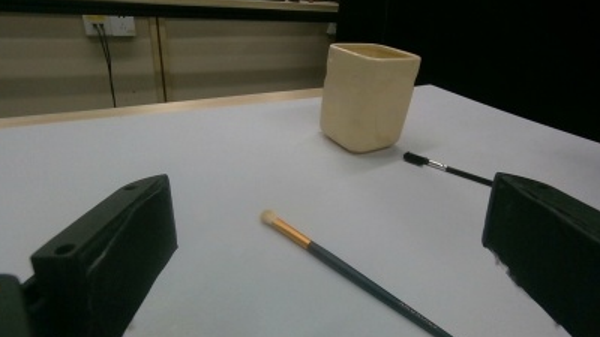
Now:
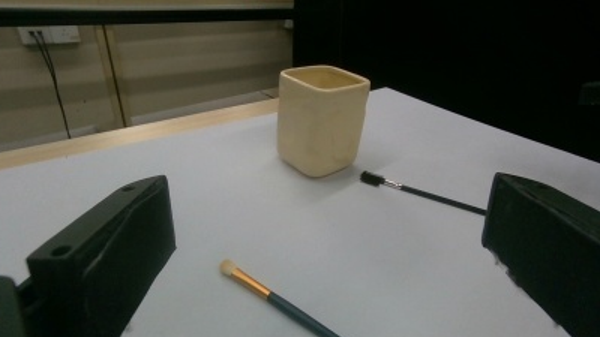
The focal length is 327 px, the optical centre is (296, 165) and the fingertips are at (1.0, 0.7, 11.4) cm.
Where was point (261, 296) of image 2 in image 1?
[301, 245]
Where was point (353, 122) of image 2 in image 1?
[400, 97]
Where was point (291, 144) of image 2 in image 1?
[336, 116]
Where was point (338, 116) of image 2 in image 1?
[386, 88]
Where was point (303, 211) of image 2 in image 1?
[344, 180]
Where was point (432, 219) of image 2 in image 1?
[479, 199]
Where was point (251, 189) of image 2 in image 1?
[293, 157]
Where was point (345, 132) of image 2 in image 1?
[392, 107]
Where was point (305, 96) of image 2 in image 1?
[355, 66]
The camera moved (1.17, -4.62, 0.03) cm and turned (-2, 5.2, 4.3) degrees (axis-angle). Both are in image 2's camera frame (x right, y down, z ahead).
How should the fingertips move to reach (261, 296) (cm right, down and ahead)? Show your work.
In image 1: (301, 245)
Lens distortion: small
Corrected for the turn = (301, 245) rotated by (2, -5.2, -4.3) degrees = (277, 234)
Disparity in y = 234 - 296 = -62 px
Pixels from centre = 234 - 165 = 69 px
Depth = (focal length · move down - pixels from centre · move ahead) / disparity = (327 · (-4.62) - 69 · 0.03) / (-62) = (-1510.74 - 2.07) / (-62) = -1512.81 / (-62) = 24.4 cm
Right of the camera = (x - centre x) · depth / focal length = (261 - 296) · 24.4 / 327 = -2.6 cm
Down from the camera = (y - centre y) · depth / focal length = (296 - 165) · 24.4 / 327 = 9.8 cm
Offset = (right, down, depth) - fingertips = (-2.6, 9.8, 24.4) - (1.0, 0.7, 11.4) = (-3.6, 9.1, 13.0) cm
Is that point where the fingertips would close? no
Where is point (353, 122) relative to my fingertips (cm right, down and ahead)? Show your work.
In image 1: (400, 97)
Lens distortion: small
Corrected for the turn = (400, 97) rotated by (2, -5.2, -4.3) degrees = (363, 80)
Disparity in y = 80 - 122 = -42 px
Pixels from centre = 80 - 165 = -85 px
Depth = (focal length · move down - pixels from centre · move ahead) / disparity = (327 · (-4.62) - (-85) · 0.03) / (-42) = (-1510.74 - (-2.55)) / (-42) = -1508.19 / (-42) = 35.9 cm
Right of the camera = (x - centre x) · depth / focal length = (353 - 296) · 35.9 / 327 = 6.3 cm
Down from the camera = (y - centre y) · depth / focal length = (122 - 165) · 35.9 / 327 = -4.7 cm
Offset = (right, down, depth) - fingertips = (6.3, -4.7, 35.9) - (1.0, 0.7, 11.4) = (5.3, -5.4, 24.5) cm
Is that point where the fingertips would close? no
